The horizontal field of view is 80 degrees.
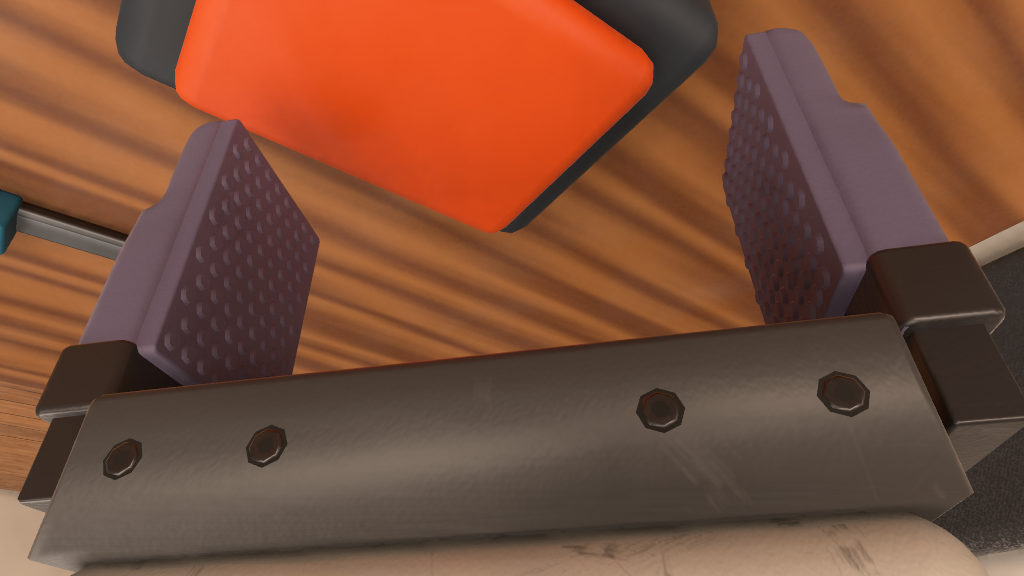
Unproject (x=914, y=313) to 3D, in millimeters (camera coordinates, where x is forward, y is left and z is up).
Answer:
(70, -46, -3)

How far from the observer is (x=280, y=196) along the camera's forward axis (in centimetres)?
13.2

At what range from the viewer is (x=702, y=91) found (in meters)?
0.206

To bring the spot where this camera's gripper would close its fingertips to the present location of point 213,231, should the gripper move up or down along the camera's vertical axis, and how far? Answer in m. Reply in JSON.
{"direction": "down", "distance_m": 0.018}

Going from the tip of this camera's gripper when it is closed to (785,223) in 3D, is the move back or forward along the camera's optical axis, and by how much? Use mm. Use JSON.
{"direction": "back", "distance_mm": 31}

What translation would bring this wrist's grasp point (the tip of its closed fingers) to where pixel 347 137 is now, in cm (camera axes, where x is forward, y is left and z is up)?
(1.7, 3.6, 0.7)

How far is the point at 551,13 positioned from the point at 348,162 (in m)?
0.061

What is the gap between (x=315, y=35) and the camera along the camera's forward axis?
0.123 m

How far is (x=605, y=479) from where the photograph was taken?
0.196ft

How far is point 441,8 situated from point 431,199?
0.178 ft

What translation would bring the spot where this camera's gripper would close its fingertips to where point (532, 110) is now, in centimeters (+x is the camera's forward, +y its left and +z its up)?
(1.1, -0.8, 1.2)

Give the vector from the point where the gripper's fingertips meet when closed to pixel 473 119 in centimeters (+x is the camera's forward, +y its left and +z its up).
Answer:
(1.3, 0.6, 1.1)

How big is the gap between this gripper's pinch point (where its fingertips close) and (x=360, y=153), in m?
0.040

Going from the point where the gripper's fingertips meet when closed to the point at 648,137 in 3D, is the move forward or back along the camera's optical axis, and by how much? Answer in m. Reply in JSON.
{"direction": "forward", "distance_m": 0.094}

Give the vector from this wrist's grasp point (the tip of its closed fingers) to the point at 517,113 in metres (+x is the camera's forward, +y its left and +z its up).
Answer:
(0.012, -0.004, 0.012)

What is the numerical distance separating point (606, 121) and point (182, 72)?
0.308 feet

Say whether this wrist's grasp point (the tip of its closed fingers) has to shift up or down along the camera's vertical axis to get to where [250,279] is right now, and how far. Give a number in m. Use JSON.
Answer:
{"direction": "down", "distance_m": 0.027}

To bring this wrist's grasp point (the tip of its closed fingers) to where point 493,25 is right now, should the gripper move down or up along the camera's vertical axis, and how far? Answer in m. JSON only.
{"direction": "up", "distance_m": 0.024}

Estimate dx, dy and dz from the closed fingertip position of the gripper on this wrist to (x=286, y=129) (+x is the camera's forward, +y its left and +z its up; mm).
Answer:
(14, 49, 9)

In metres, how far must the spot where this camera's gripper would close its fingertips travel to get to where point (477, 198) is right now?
0.036
